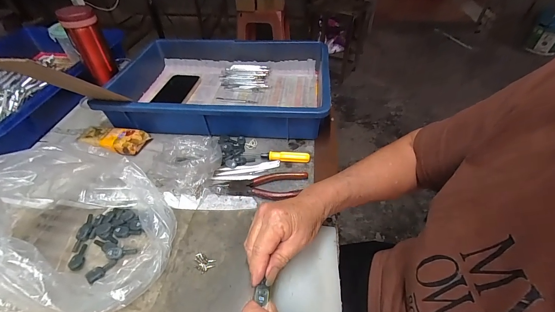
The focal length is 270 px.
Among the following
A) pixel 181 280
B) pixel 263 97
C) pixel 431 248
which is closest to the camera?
pixel 431 248

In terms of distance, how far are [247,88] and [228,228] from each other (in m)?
0.352

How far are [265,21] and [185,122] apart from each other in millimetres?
1290

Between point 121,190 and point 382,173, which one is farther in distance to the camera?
point 121,190

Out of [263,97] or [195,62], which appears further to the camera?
[195,62]

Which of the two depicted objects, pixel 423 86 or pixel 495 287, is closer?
pixel 495 287

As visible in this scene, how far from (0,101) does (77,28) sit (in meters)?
0.184

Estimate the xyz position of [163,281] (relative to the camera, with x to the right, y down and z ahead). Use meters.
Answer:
(-0.139, 0.153, 0.327)

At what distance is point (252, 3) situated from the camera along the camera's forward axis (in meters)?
1.494

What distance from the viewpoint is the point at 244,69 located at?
65.4 centimetres

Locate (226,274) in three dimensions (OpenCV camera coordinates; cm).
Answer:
(-6.3, 14.4, 32.8)

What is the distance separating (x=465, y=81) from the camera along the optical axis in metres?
1.620

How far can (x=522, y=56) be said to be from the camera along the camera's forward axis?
1602 mm

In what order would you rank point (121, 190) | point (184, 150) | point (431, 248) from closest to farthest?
point (431, 248)
point (121, 190)
point (184, 150)

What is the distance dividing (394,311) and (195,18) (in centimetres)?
235.2

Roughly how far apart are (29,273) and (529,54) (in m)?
2.282

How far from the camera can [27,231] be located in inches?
14.74

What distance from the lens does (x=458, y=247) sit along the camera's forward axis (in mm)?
231

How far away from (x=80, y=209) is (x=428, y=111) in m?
1.610

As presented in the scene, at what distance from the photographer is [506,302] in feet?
0.613

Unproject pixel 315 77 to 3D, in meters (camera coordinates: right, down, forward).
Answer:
(0.090, -0.186, 0.637)

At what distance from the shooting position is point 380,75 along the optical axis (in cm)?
171.8

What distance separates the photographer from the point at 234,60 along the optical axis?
0.667 m
